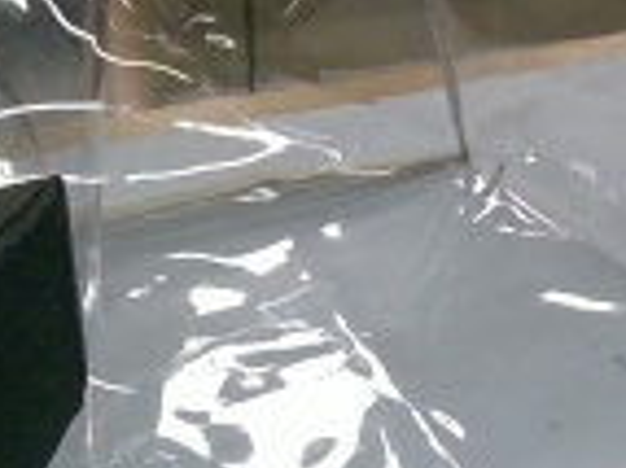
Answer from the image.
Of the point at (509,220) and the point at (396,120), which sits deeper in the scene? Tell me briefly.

The point at (396,120) is more distant.

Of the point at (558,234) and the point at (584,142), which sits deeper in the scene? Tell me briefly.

The point at (584,142) is more distant.

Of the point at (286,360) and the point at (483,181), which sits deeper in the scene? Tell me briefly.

The point at (483,181) is more distant.

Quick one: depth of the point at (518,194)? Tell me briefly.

Depth: 37.3 centimetres.

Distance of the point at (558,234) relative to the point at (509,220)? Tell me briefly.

Roughly 2.0 centimetres.

